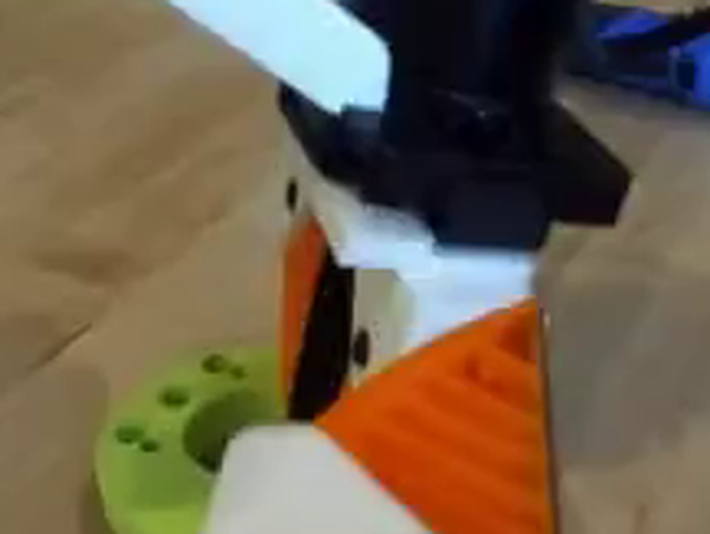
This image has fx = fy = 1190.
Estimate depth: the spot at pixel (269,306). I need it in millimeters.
Looks like 457 millimeters.
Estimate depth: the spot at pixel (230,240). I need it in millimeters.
Looks like 494 millimeters.
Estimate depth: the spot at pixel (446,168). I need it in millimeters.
Looks like 257 millimeters.
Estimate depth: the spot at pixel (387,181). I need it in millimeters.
Looks like 259 millimeters.
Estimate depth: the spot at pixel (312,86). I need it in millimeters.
Looks like 261 millimeters.
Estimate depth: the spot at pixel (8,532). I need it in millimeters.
Looks like 373 millimeters.
